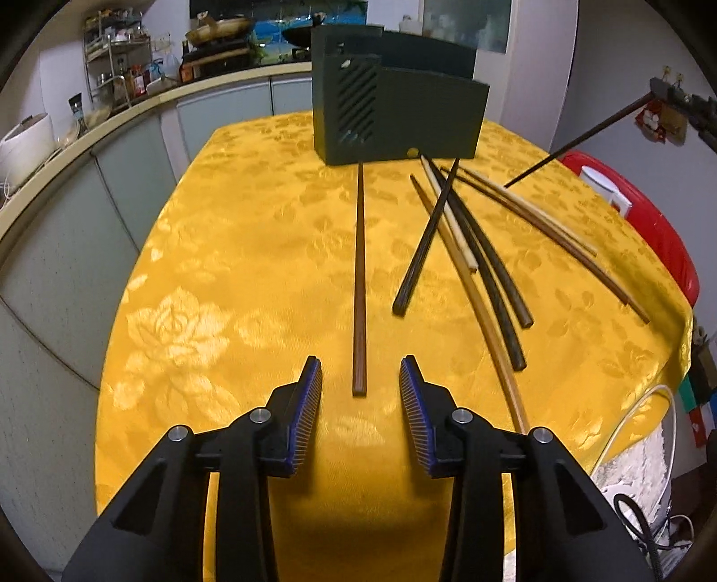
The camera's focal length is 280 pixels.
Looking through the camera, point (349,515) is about 9 centimeters away.
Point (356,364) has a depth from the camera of 13 centimeters.
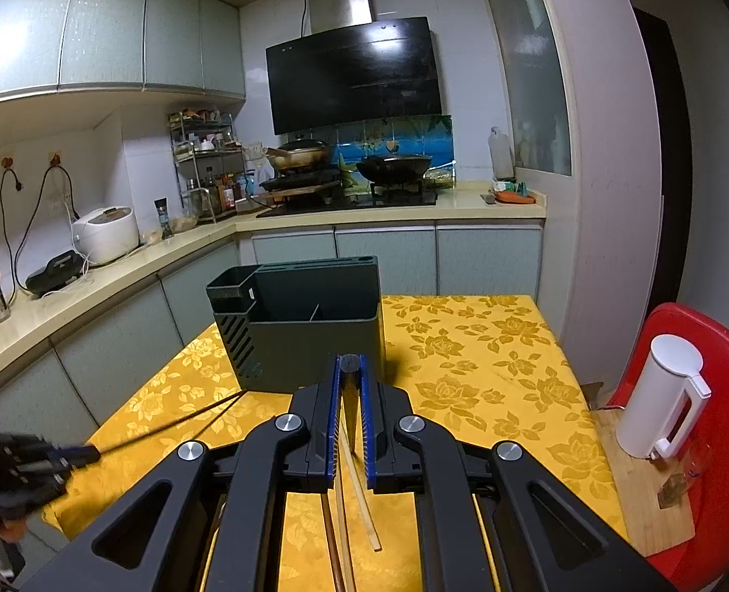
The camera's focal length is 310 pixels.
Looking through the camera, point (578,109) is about 54 centimeters away.
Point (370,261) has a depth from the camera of 37 centimeters.
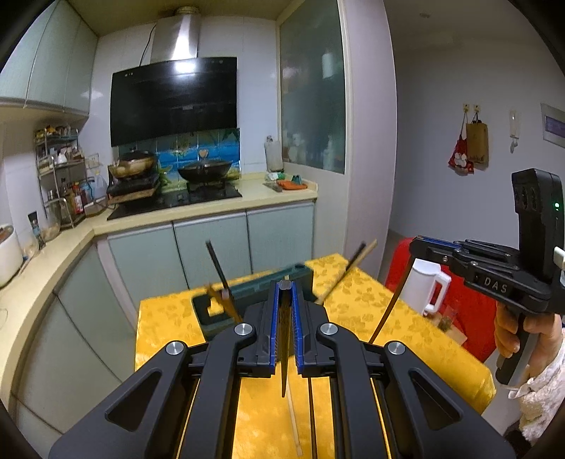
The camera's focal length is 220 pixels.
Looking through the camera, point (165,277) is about 101 centimeters away.
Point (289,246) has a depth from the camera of 124 centimeters.
